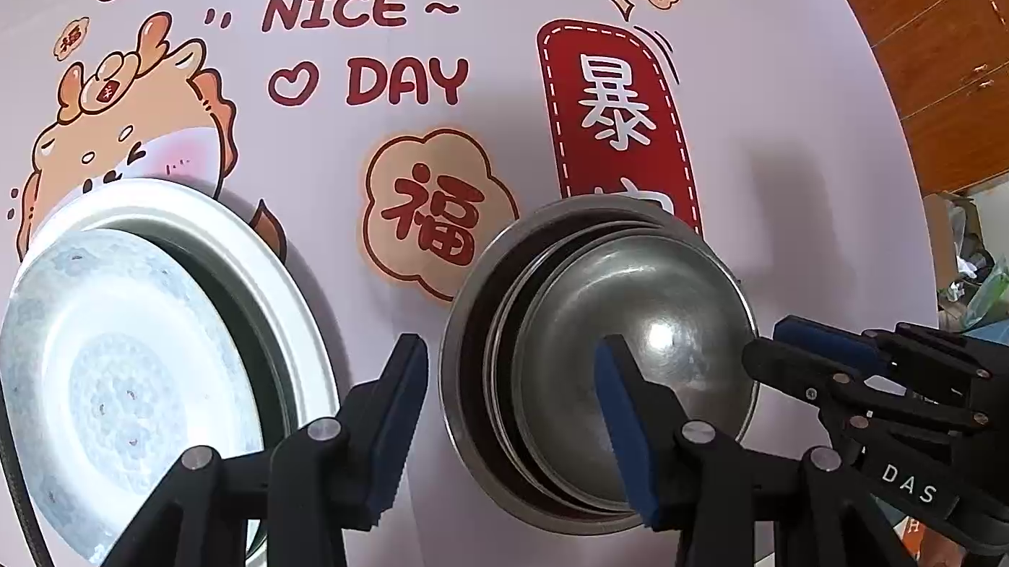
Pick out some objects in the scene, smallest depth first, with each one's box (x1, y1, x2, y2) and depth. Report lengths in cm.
stainless steel bowl: [438, 195, 696, 534], 15.5 cm
stainless steel bowl: [483, 220, 643, 509], 15.6 cm
stainless steel bowl: [511, 230, 757, 506], 17.2 cm

